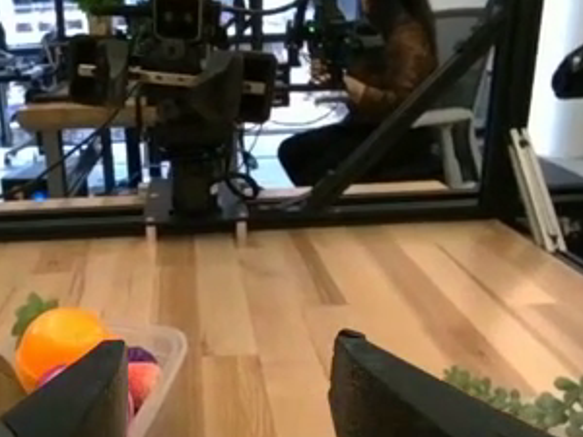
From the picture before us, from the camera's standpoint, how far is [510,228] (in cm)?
78.1

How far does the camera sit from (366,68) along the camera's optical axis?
88.01 inches

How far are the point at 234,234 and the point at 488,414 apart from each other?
678mm

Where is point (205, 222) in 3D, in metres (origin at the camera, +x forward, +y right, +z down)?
(0.740, -0.104, 0.005)

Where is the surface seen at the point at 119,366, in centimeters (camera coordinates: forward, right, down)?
(9.0, -2.5, 2.2)

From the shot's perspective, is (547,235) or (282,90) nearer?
(282,90)

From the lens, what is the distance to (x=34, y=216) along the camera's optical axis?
76.5cm

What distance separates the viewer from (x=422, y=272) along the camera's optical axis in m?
0.644

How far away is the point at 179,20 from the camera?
562 millimetres

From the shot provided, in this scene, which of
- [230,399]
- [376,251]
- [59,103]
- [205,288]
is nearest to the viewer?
[230,399]

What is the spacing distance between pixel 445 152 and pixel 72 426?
247.8 cm

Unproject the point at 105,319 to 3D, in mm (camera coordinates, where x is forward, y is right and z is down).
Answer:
(527, -161, 88)

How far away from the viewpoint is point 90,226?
2.420 feet

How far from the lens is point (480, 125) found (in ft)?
2.681

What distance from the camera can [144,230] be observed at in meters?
0.745

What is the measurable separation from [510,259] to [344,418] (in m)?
0.619

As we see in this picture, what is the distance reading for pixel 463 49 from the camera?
0.779 m

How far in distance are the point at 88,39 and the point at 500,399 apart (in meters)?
0.437

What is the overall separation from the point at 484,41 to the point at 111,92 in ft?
1.469

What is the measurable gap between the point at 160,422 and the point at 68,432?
349 millimetres

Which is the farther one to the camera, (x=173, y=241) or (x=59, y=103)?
(x=59, y=103)

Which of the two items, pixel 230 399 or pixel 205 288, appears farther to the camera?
pixel 205 288

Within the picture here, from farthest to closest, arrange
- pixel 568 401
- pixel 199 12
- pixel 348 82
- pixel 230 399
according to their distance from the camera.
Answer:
1. pixel 348 82
2. pixel 199 12
3. pixel 230 399
4. pixel 568 401
